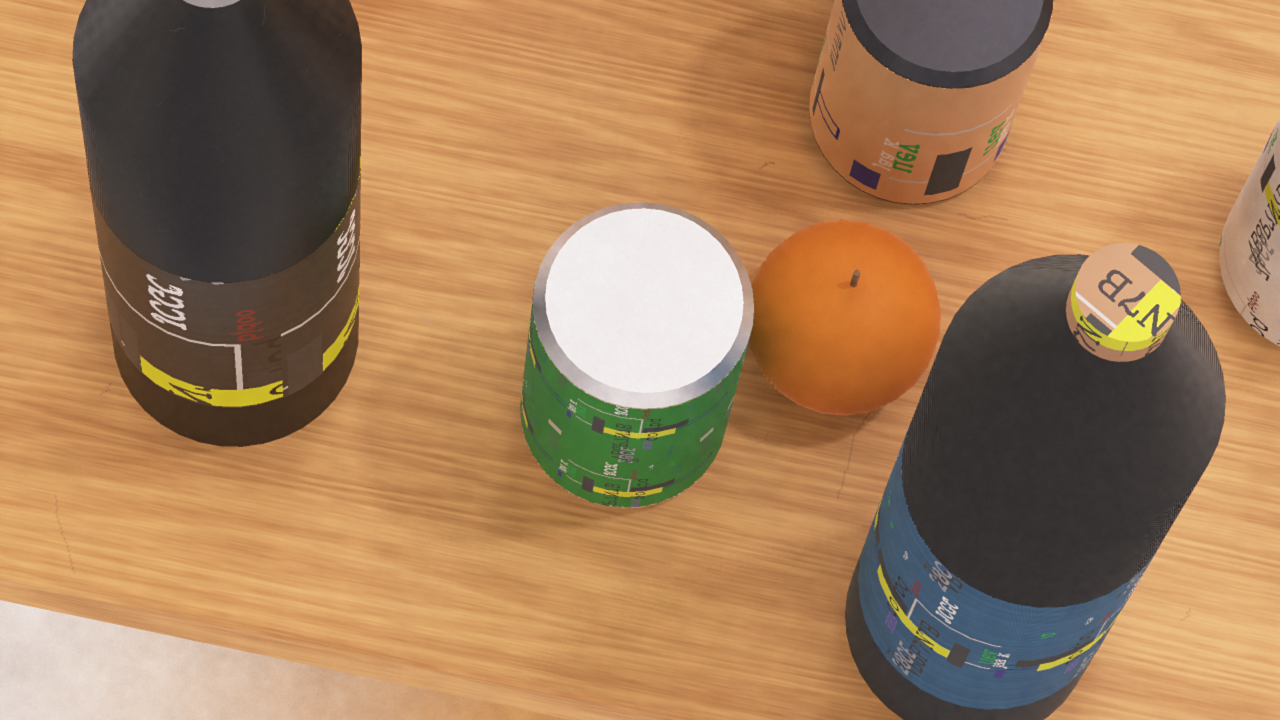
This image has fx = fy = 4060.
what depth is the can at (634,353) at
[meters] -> 1.34 meters
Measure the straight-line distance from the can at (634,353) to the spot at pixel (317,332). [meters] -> 0.11 meters
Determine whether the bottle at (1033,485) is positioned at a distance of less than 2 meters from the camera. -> yes
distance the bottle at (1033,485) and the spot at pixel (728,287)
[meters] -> 0.19 meters
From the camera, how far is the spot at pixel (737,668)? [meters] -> 1.42 meters
